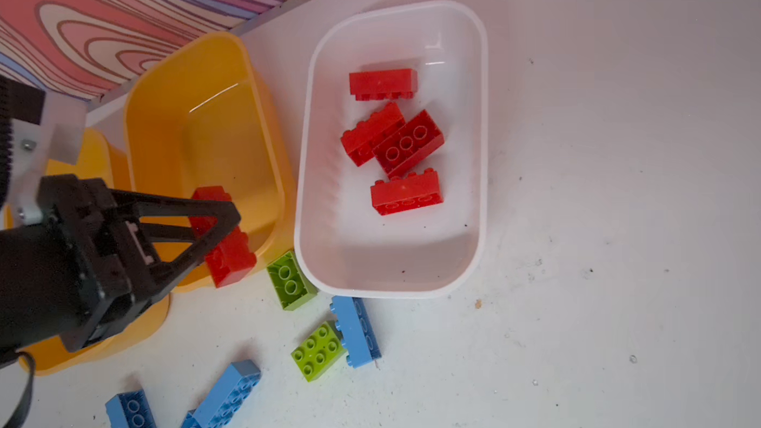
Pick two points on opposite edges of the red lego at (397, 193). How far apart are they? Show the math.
Physical span ≈ 6.3 cm
Edge pixels: (371, 199), (439, 184)
Apparent span = √((439 - 371)² + (199 - 184)²) = 70 px
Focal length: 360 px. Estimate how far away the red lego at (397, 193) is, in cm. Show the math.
Depth = focal length · physical span / apparent span = 360 · 6.3 / 70 = 32.4 cm
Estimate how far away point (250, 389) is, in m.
0.375
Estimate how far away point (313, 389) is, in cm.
36.3
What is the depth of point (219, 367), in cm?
39.5
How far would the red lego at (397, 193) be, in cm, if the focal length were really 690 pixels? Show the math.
Depth = focal length · physical span / apparent span = 690 · 6.3 / 70 = 62.1 cm
